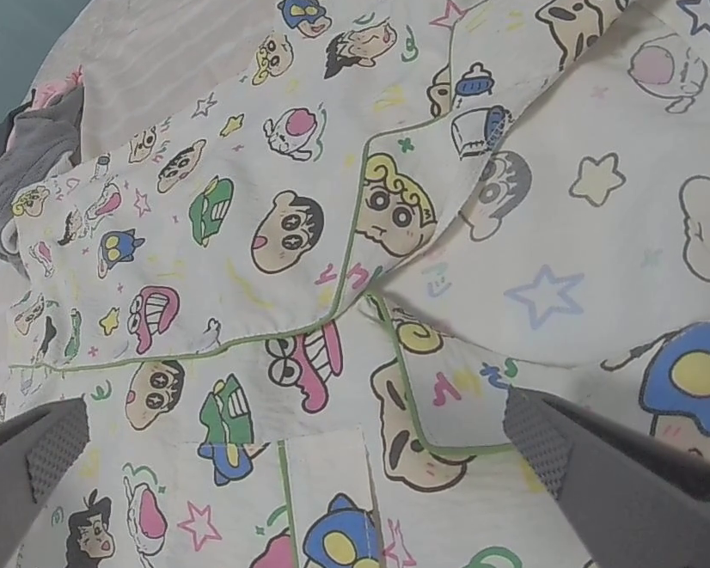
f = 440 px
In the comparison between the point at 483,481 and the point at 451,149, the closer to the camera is the point at 483,481.
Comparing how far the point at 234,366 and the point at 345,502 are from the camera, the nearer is the point at 345,502.
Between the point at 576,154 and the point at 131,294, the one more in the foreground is the point at 576,154.
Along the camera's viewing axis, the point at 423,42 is 22.2 cm out.
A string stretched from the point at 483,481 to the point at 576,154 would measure 12.8 cm.
